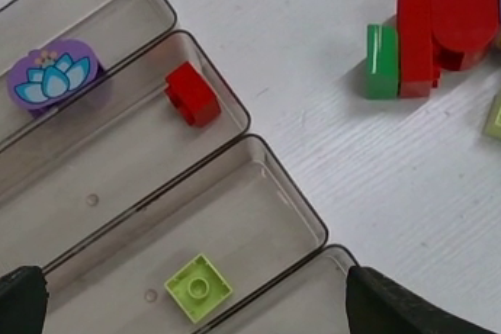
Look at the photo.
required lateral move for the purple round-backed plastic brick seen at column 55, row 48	Left
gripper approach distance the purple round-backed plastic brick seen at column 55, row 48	10 inches
